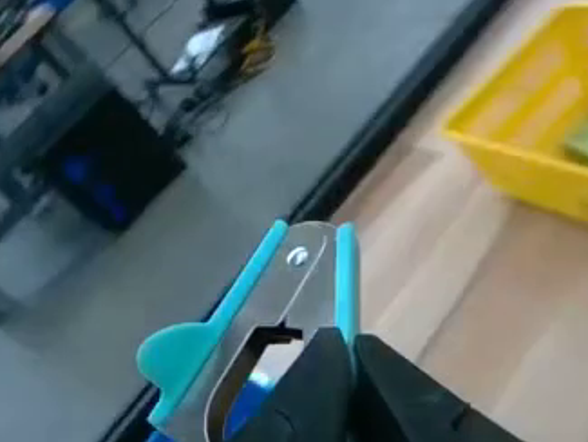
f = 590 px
Question: Could you check which is nearer to the camera, the point at (178, 182) or the point at (111, 399)?
Answer: The point at (111, 399)

Question: Along the viewing direction, how far away is the point at (47, 288)? Answer in feet.
Answer: About 8.0 feet

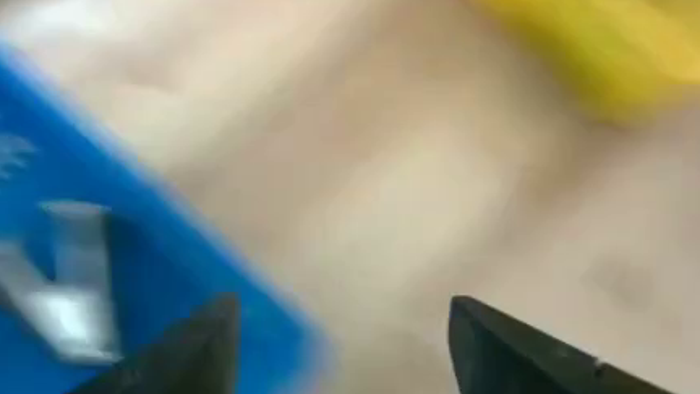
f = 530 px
Question: Could you check which is nearer to the camera, the point at (673, 145) or the point at (321, 294)?
Answer: The point at (321, 294)

Question: Along the viewing direction, how far away is the point at (60, 78)? Answer in feet.
Answer: About 0.9 feet

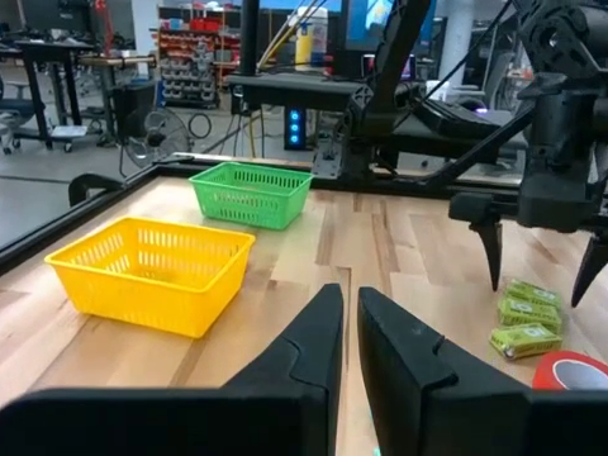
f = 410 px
Question: Could you check which is nearer to the camera, the point at (464, 321) or the point at (207, 362)?
Answer: The point at (207, 362)

Question: Along the viewing direction, how far away is the point at (120, 119)? Answer in feet.
Answer: About 10.4 feet

